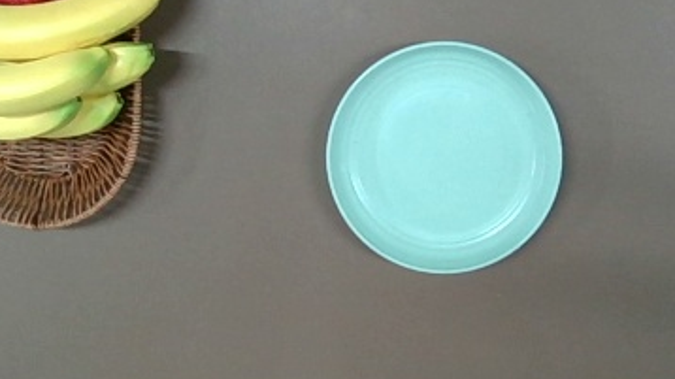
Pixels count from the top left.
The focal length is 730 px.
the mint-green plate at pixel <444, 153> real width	20 cm.
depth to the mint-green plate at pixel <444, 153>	64 cm.
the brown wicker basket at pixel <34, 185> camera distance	66 cm.
